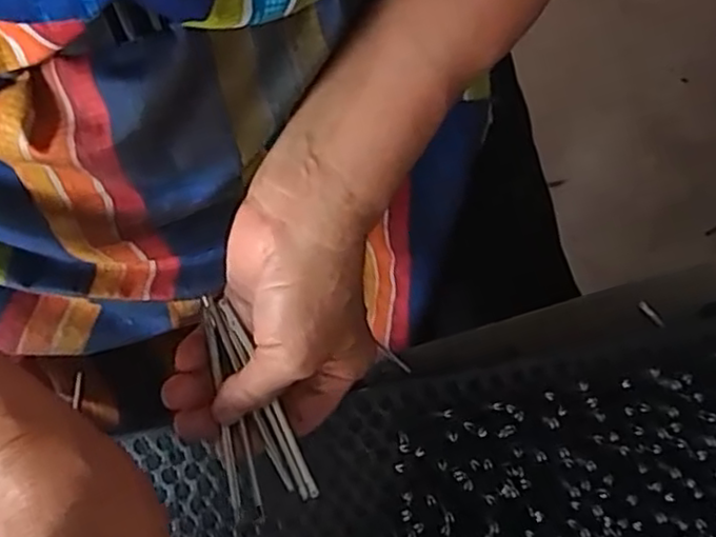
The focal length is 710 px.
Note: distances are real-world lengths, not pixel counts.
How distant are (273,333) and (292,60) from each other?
0.391ft

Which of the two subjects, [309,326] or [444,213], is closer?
[309,326]

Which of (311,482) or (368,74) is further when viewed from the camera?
(311,482)

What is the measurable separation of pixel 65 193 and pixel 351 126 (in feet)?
0.46

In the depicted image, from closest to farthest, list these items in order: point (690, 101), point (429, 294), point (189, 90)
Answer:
point (189, 90)
point (429, 294)
point (690, 101)

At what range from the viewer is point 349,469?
373mm

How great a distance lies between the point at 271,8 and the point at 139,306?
26.3 centimetres

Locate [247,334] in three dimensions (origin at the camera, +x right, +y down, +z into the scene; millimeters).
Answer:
(-55, 33, 356)

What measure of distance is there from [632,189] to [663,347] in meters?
0.62

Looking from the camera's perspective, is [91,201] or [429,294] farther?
[429,294]

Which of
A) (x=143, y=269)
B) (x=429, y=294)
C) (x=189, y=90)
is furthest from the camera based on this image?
(x=429, y=294)

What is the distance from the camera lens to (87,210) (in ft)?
1.15

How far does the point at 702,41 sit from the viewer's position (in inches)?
42.80

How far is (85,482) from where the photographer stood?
0.902 ft

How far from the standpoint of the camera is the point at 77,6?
19.1 cm

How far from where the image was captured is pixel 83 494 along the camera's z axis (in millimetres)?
272

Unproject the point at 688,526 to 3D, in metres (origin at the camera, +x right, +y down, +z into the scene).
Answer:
(0.153, 0.120, 0.324)

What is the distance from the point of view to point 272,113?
31.9 centimetres

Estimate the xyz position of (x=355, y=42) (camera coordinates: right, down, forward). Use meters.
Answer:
(-0.001, -0.100, 0.314)

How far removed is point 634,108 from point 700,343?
0.69 metres

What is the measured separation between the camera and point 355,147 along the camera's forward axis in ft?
1.00

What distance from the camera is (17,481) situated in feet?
0.92

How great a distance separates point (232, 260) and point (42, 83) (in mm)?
110
